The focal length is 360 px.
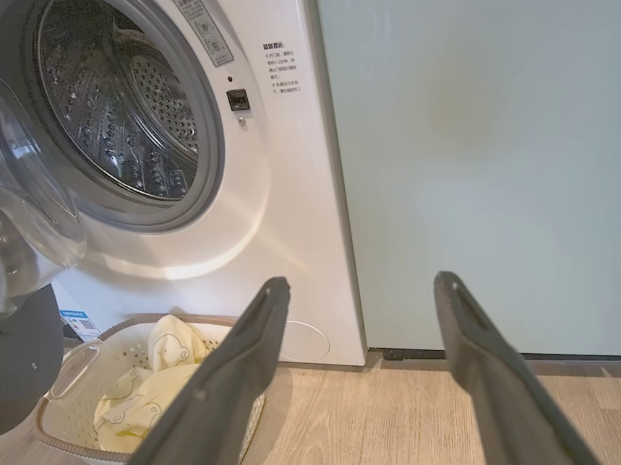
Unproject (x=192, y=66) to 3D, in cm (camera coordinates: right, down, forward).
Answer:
(-12.3, -17.4, 39.1)

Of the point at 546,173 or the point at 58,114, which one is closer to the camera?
the point at 546,173

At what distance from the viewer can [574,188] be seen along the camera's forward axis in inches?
13.53

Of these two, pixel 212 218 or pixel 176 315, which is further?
pixel 176 315

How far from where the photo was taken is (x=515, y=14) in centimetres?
27.8

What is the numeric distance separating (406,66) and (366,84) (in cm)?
4.1

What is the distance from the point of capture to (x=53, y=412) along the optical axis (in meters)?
0.530

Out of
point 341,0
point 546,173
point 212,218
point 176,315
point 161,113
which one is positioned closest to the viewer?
point 341,0

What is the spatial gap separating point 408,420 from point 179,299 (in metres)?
0.419

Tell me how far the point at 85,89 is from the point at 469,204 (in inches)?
25.12

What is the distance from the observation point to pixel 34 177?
0.391 m

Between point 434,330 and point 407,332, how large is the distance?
4.1 centimetres

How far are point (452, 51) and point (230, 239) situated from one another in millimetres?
366

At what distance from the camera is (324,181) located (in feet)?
1.352

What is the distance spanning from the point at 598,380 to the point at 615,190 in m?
0.386

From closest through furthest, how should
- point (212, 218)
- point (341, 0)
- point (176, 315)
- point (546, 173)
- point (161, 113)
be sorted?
point (341, 0) < point (546, 173) < point (212, 218) < point (176, 315) < point (161, 113)

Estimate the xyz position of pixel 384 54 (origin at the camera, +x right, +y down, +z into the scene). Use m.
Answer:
(0.068, -0.165, 0.322)

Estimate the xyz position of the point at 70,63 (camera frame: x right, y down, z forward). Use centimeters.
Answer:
(-36.8, -26.1, 58.6)

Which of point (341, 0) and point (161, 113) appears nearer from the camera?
point (341, 0)

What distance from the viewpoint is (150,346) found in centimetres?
59.2

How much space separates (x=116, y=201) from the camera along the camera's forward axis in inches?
22.26

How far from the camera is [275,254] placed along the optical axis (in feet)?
1.629

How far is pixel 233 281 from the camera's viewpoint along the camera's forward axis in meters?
0.551
